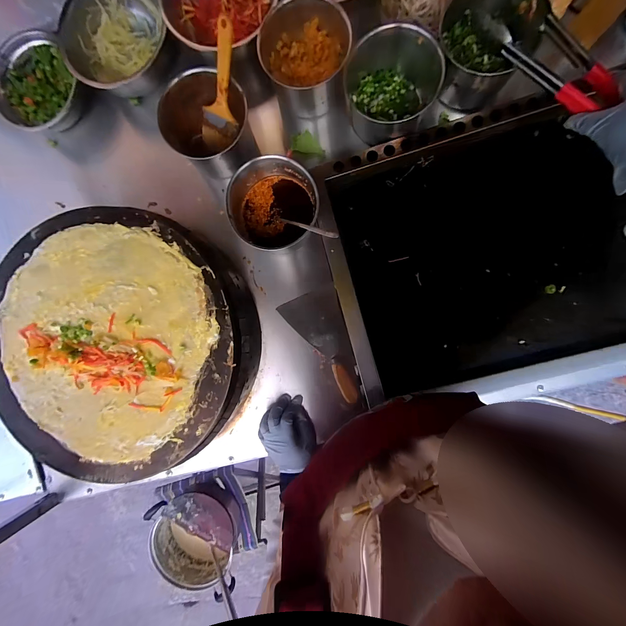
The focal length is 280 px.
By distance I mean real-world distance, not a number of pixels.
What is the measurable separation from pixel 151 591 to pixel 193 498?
4.839 feet

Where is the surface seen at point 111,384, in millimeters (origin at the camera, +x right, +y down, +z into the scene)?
(-326, 116, 454)

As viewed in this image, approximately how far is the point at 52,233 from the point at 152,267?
201mm

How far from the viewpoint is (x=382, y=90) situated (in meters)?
0.50

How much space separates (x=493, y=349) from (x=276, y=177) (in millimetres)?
486

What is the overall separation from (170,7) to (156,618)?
8.260 ft

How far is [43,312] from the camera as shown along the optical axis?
0.47 m

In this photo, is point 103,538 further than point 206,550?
Yes

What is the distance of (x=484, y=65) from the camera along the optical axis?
0.45 metres

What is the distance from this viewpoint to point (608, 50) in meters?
0.48

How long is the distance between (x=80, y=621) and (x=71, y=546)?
0.41 meters

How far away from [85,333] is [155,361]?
128 millimetres

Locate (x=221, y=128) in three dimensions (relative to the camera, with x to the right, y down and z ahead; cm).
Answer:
(-16.1, -32.5, 49.5)

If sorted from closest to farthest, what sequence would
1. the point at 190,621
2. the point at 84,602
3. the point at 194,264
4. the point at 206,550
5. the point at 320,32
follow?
the point at 194,264
the point at 320,32
the point at 206,550
the point at 190,621
the point at 84,602

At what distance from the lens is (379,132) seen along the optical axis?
49.7 centimetres

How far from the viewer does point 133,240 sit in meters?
0.44

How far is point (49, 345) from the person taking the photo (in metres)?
0.46

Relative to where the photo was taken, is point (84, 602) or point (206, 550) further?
point (84, 602)

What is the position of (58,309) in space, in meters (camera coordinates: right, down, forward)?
(-0.418, -0.006, 0.462)

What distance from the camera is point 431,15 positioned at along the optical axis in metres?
0.47

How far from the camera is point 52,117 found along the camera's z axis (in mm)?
523

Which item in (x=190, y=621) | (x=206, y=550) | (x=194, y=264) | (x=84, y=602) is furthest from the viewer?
(x=84, y=602)

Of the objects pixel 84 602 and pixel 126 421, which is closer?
pixel 126 421
